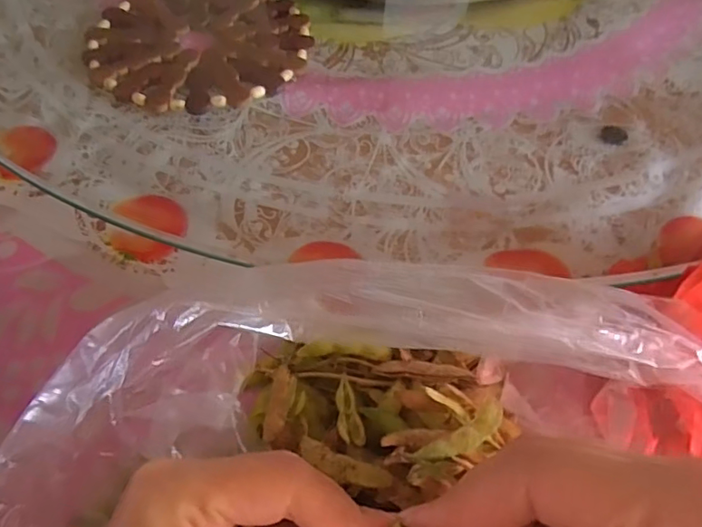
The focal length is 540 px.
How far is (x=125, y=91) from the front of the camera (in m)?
0.347

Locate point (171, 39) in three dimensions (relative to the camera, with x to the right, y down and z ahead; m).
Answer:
(-0.129, -0.162, 0.381)

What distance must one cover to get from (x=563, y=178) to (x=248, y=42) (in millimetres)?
235

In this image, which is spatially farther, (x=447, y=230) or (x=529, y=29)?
(x=529, y=29)

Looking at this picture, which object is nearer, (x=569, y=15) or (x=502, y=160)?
(x=502, y=160)

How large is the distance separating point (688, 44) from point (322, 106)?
10.72 inches

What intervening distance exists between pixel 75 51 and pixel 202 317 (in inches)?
11.87

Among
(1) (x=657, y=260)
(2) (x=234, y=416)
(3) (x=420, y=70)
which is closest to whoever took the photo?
(2) (x=234, y=416)

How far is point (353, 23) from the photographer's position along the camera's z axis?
0.408m

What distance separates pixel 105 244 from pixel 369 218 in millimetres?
151

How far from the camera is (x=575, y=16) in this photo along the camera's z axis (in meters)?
0.407

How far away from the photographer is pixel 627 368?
0.180 meters

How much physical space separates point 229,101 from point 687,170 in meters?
0.288

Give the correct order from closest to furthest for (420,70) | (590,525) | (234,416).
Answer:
1. (590,525)
2. (234,416)
3. (420,70)

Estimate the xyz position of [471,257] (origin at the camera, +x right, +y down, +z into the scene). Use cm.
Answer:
(6.4, -0.3, 29.5)

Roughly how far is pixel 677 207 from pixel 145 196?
31.0 cm

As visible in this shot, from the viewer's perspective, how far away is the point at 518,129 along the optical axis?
35.5 centimetres

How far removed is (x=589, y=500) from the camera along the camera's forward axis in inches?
5.12

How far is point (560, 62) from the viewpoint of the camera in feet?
1.266

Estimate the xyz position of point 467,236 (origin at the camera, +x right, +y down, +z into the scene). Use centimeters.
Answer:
(6.5, -1.5, 30.8)

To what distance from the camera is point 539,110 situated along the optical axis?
0.366 meters

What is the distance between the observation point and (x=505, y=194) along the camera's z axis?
0.326 m

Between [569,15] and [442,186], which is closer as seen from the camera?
[442,186]
